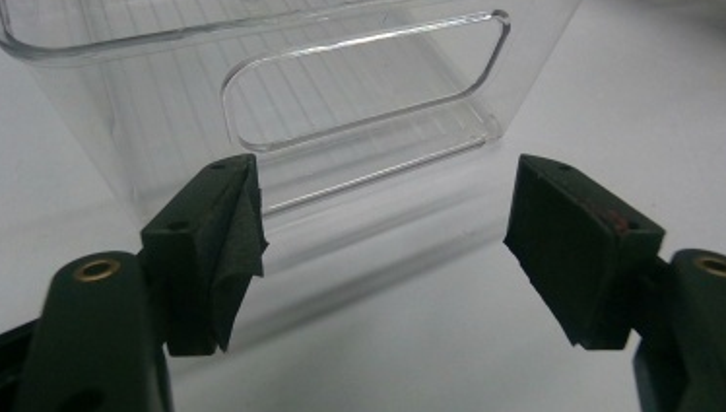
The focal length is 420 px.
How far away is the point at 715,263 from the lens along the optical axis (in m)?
0.072

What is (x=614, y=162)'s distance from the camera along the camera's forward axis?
0.640 ft

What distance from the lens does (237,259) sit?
0.091 metres

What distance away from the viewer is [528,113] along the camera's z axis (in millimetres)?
205

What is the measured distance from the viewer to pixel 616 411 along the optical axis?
5.33 inches

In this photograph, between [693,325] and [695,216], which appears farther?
[695,216]

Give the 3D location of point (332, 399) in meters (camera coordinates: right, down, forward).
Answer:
(-0.009, 0.059, 0.127)

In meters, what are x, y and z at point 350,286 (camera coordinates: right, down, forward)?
(-0.004, 0.028, 0.146)

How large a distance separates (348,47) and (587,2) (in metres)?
0.169

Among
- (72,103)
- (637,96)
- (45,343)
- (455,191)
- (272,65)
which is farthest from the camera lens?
(637,96)

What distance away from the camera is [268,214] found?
0.157 meters

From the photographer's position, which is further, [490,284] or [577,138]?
[577,138]

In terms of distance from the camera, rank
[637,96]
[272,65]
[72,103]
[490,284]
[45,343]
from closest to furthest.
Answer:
[45,343], [72,103], [490,284], [272,65], [637,96]

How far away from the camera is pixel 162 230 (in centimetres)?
7.3

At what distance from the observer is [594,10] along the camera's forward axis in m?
0.264

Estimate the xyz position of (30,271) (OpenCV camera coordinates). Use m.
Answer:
(-0.107, 0.021, 0.135)

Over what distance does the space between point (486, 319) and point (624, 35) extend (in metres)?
0.212

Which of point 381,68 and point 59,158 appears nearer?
point 59,158

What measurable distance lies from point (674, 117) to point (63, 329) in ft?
0.877

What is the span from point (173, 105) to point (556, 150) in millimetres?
165

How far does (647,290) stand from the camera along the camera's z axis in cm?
7.4

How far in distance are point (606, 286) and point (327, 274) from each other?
0.092 m
